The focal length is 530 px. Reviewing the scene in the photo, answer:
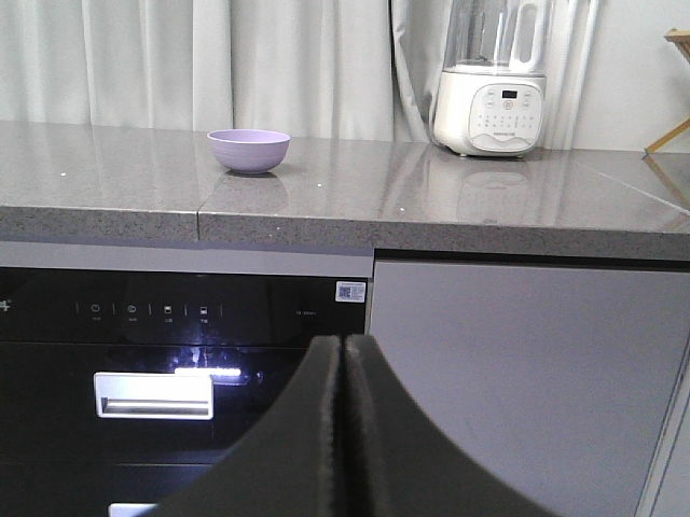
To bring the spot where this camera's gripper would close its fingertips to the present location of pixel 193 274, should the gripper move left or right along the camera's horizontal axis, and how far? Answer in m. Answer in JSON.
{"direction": "left", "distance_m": 0.208}

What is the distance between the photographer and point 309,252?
0.70 m

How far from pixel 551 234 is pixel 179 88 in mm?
909

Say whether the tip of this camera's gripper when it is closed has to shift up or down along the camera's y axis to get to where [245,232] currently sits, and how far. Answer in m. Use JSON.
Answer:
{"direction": "up", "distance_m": 0.042}

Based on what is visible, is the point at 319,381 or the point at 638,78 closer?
the point at 319,381

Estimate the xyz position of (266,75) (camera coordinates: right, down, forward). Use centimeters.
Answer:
(-18.0, -38.4, 124.0)

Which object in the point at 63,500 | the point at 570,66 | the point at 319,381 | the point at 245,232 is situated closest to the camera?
the point at 319,381

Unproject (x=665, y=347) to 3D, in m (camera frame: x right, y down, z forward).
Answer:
(0.458, 0.152, 0.771)

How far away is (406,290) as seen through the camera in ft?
2.39

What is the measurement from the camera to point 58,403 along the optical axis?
78.7 cm

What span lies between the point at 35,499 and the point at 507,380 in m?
0.75

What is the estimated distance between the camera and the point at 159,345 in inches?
29.57

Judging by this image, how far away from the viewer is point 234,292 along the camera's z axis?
726mm

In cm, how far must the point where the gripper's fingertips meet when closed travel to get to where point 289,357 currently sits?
66.1

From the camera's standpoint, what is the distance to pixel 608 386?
0.79m

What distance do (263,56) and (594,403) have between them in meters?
0.97

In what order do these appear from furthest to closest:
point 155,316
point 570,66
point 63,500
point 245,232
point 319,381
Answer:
1. point 570,66
2. point 63,500
3. point 155,316
4. point 245,232
5. point 319,381

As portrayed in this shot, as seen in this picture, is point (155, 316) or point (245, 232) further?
point (155, 316)

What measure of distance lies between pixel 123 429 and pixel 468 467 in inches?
33.38

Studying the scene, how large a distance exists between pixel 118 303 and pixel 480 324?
0.50 metres

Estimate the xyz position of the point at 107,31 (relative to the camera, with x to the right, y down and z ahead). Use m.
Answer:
(-0.522, -0.462, 1.186)

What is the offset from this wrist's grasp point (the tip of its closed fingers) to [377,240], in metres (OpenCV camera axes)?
(0.042, -0.031, 0.567)

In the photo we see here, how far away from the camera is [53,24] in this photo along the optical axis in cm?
117.8

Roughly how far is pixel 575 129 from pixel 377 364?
1.33 m

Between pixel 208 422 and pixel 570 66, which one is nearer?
pixel 208 422

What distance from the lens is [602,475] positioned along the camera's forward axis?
849 mm

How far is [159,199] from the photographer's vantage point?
2.376ft
